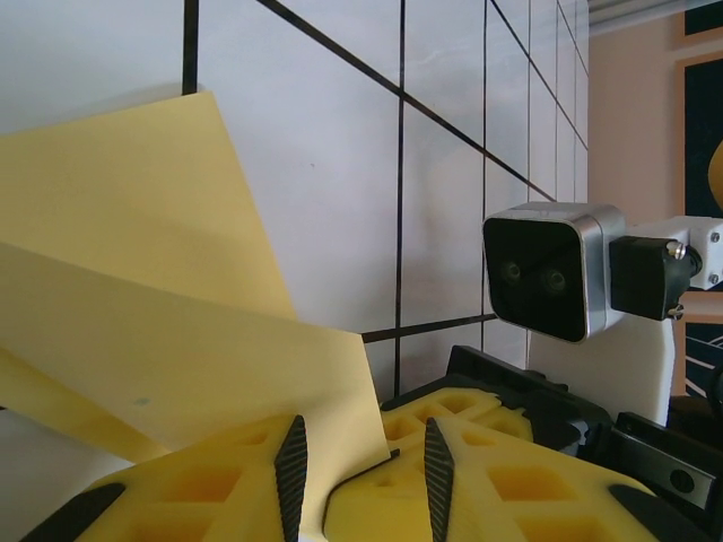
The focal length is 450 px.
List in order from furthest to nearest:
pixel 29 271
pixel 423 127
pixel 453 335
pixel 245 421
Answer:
1. pixel 453 335
2. pixel 423 127
3. pixel 245 421
4. pixel 29 271

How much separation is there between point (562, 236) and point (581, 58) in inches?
20.67

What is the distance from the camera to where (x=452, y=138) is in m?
0.231

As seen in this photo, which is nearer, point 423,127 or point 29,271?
point 29,271

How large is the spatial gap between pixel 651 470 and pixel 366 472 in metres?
0.087

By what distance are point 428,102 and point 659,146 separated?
56.4 cm

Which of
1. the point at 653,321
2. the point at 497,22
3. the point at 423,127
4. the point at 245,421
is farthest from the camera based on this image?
the point at 497,22

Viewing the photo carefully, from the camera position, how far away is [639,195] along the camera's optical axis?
62.0 centimetres

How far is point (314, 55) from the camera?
0.142m

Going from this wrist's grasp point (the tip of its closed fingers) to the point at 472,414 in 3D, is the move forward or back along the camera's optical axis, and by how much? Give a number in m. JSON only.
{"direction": "forward", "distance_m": 0.045}

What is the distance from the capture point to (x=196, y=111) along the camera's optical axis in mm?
107

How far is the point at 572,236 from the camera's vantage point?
0.440 feet

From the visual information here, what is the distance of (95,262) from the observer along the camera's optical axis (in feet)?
0.285

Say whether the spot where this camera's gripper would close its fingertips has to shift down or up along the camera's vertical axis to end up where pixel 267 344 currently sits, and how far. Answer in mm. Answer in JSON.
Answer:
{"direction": "up", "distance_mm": 19}

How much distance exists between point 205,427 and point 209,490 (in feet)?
0.057

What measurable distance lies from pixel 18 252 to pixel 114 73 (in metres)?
0.042

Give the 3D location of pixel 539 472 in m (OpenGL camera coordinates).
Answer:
(0.028, -0.031, -0.070)

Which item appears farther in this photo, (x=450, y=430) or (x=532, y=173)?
(x=532, y=173)

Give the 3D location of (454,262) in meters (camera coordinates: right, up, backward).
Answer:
(0.050, 0.006, -0.233)

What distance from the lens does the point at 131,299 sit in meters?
0.078

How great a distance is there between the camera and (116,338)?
77mm

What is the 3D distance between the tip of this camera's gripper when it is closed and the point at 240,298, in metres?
0.049

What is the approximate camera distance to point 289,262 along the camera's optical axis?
0.133 meters

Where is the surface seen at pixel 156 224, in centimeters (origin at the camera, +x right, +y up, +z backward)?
(-4.5, 1.1, -9.8)

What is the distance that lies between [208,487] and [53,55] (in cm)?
8.3

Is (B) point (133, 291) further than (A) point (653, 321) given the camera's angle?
No

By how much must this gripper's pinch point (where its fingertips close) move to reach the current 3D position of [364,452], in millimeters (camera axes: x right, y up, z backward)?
(0, -13, -25)
